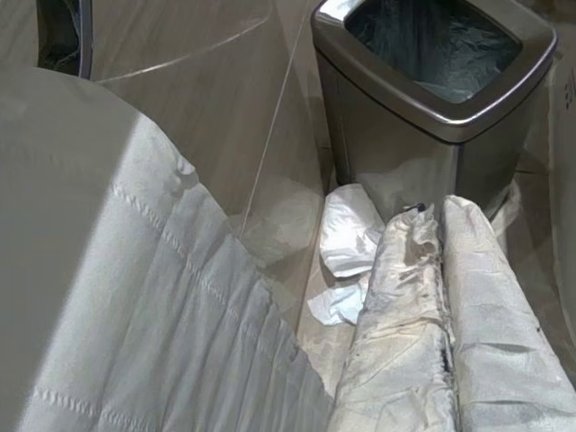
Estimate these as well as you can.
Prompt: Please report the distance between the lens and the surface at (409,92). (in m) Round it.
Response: 0.55

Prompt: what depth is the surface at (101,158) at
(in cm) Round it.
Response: 16

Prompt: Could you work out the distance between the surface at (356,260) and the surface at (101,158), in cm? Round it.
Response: 60

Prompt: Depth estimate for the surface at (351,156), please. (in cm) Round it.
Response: 72

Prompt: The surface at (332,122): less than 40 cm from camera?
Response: No

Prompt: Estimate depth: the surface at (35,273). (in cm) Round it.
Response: 14

